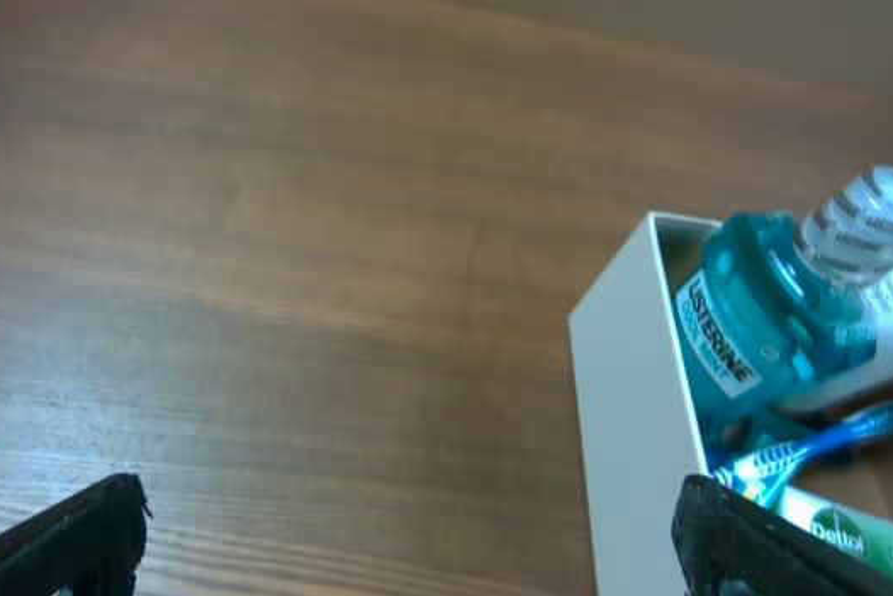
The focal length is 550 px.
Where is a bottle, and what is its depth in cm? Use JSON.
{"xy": [776, 330], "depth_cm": 21.5}
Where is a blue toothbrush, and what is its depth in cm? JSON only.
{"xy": [758, 474], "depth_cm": 27.4}
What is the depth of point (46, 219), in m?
0.331
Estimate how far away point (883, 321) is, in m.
0.241
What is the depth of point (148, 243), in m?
0.334
